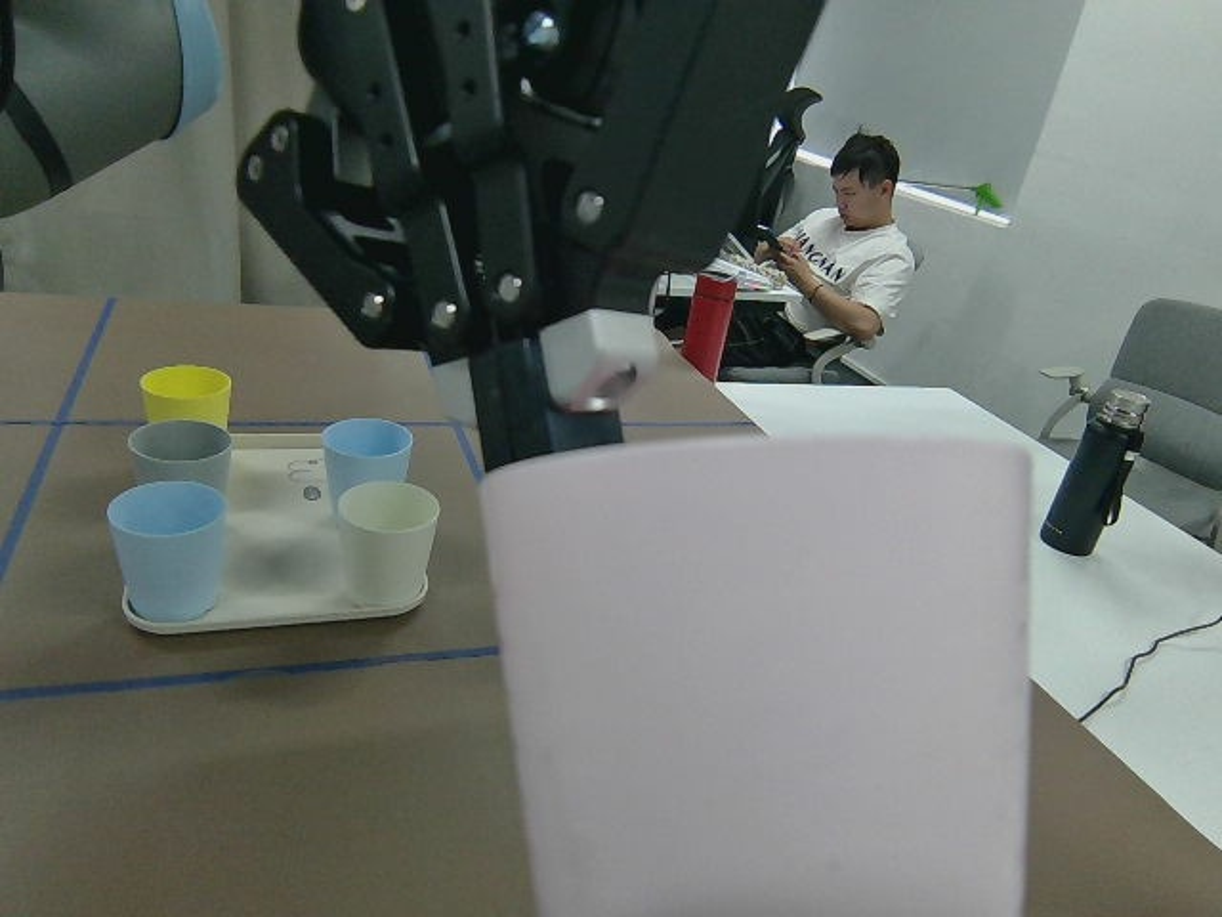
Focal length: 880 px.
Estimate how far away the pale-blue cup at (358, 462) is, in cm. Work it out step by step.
Physical span ≈ 7.1 cm
Opposite edges: (325, 467), (408, 456)
Apparent span = √((408 - 325)² + (467 - 456)²) = 84 px
Depth = focal length × physical span / apparent span = 880 × 7.1 / 84 = 74.4 cm
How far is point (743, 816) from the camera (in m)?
0.116
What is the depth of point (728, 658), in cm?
11.5
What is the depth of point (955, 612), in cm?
12.2
